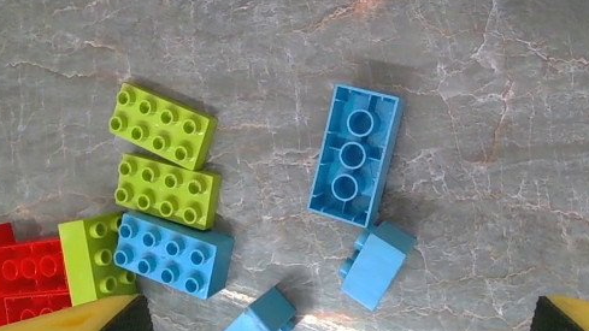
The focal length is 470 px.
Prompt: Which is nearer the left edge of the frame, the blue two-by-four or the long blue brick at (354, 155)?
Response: the blue two-by-four

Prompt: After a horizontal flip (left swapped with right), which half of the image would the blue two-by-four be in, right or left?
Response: right

